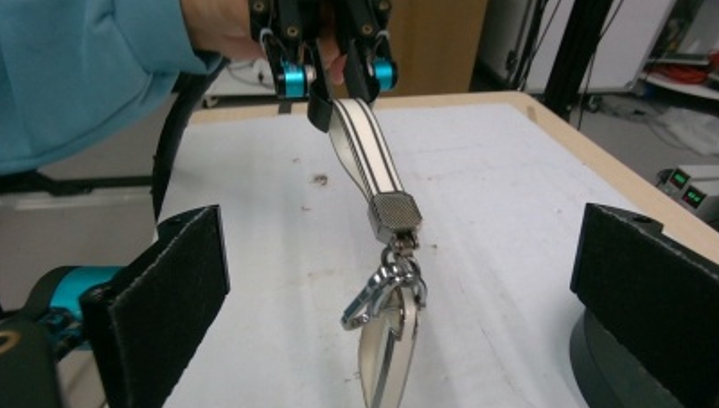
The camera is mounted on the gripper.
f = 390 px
Comparing the spot at [275, 159] with the spot at [162, 53], the nearer to the camera is the spot at [162, 53].
The range from the camera to the spot at [198, 115] is 588 millimetres.
Measured from the camera, the spot at [540, 257] is 360 millimetres away.
Of the spot at [65, 195] and the spot at [360, 212], nearest the camera position is the spot at [360, 212].
